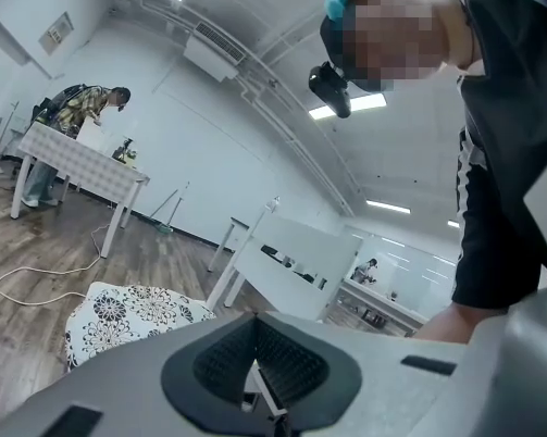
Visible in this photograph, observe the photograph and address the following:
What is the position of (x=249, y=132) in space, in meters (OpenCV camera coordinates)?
(-0.468, -1.825, 3.219)

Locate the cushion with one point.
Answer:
(125, 312)

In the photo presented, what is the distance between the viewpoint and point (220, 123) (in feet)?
9.246

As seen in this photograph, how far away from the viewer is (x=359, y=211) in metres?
5.693

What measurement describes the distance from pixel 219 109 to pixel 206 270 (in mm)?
2904

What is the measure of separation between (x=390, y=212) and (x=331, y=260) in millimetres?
6000

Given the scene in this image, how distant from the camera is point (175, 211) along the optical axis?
2.685 metres

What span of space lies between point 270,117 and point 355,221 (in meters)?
4.473

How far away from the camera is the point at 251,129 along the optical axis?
324.2 cm

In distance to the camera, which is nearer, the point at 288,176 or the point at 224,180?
the point at 224,180

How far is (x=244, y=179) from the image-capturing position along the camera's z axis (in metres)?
3.389

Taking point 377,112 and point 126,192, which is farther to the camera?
point 377,112

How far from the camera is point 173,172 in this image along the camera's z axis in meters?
2.527

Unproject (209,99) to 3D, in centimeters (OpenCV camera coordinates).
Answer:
(-113.3, -226.6, 257.4)

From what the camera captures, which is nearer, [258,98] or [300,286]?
[300,286]

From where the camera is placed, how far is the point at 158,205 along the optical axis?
247.5cm

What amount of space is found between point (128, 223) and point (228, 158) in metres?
2.144

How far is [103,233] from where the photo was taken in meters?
1.178
